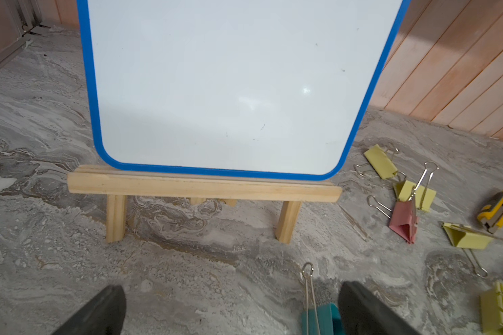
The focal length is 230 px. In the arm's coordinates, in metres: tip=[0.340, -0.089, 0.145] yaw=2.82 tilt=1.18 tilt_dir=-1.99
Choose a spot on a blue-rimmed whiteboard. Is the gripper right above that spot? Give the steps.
Blue-rimmed whiteboard: pixel (229, 59)
Going straight down, the gripper lands at: (196, 330)
Error right in the picture ≈ -0.009 m (as if seen from straight overhead; perspective puts the point's pixel right of the landing spot)
Error up in the picture ≈ 0.125 m
Picture right, in the arm's axes = (cos(yaw), sin(yaw)) = (cos(2.82), sin(2.82)) = (-0.949, 0.316)
Picture up, in the arm's axes = (-sin(yaw), cos(yaw)) = (-0.316, -0.949)
Move = error right × picture right + error up × picture up = -0.009 × (-0.949, 0.316) + 0.125 × (-0.316, -0.949) = (-0.031, -0.121) m
New position = tip + move = (0.340, -0.089) + (-0.031, -0.121) = (0.309, -0.210) m
Length of the move = √((-0.031)² + (-0.121)²) = 0.125 m
Lined up (within 0.02 m)? 0.125 ≥ 0.02, so no
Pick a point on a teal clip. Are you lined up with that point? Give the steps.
Teal clip: pixel (320, 323)
Going straight down, the gripper lands at: (196, 330)
Error right in the picture ≈ 0.097 m
Error up in the picture ≈ 0.003 m
Picture right, in the arm's axes = (cos(yaw), sin(yaw)) = (cos(2.82), sin(2.82)) = (-0.949, 0.316)
Picture up, in the arm's axes = (-sin(yaw), cos(yaw)) = (-0.316, -0.949)
Move = error right × picture right + error up × picture up = 0.097 × (-0.949, 0.316) + 0.003 × (-0.316, -0.949) = (-0.093, 0.028) m
New position = tip + move = (0.340, -0.089) + (-0.093, 0.028) = (0.247, -0.061) m
Length of the move = √((-0.093)² + 0.028²) = 0.097 m
Lined up (within 0.02 m)? 0.097 ≥ 0.02, so no
